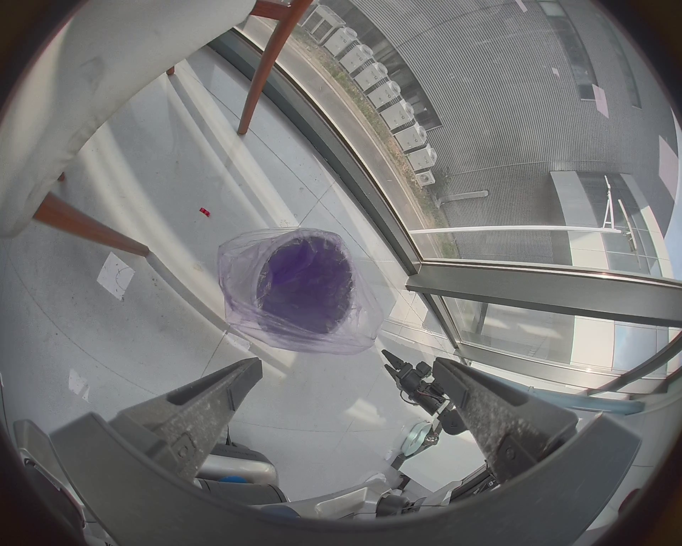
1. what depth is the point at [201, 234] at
approx. 15.7 in
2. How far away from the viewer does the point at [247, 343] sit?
approx. 19.5 in
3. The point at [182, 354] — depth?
approx. 14.8 in
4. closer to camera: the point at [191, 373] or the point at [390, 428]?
the point at [191, 373]
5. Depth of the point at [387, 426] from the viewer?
approx. 43.1 in
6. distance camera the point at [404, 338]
approx. 41.8 in
